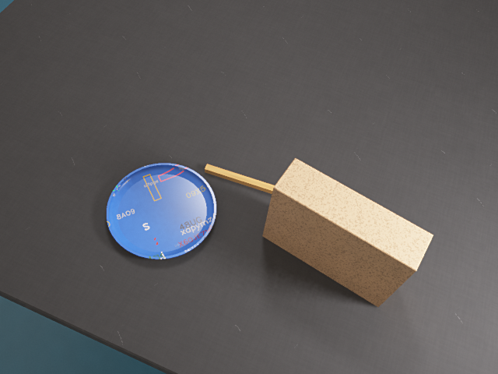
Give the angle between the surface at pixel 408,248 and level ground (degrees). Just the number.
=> 0
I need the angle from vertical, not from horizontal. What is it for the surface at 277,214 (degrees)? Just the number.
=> 0
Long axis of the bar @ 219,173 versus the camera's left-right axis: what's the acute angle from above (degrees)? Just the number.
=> 18
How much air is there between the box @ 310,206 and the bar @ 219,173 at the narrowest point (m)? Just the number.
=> 0.02
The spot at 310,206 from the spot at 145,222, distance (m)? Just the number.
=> 0.24
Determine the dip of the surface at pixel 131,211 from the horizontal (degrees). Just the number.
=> 0
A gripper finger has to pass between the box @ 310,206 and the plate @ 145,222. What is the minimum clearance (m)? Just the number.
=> 0.07
